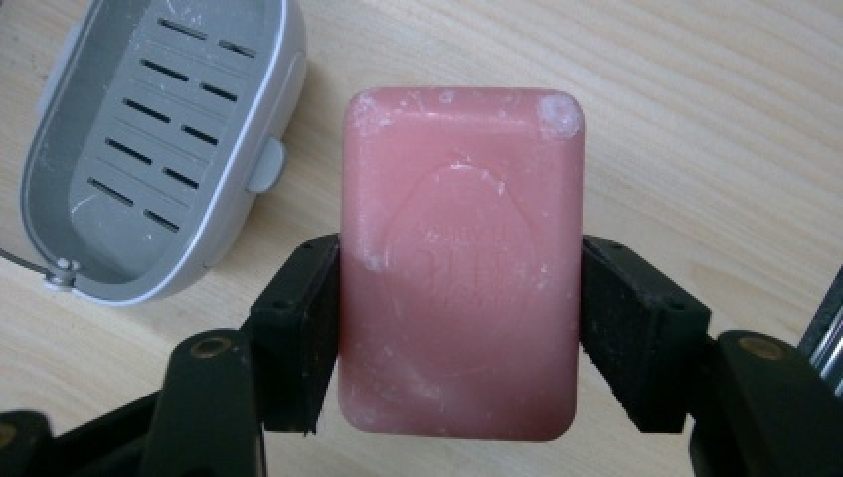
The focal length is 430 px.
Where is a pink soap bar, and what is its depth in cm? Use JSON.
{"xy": [460, 237], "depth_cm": 8.1}
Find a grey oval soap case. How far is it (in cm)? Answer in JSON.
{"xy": [171, 96], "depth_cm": 15.6}
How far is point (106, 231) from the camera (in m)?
0.16
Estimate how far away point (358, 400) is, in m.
0.08
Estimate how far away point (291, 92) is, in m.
0.15
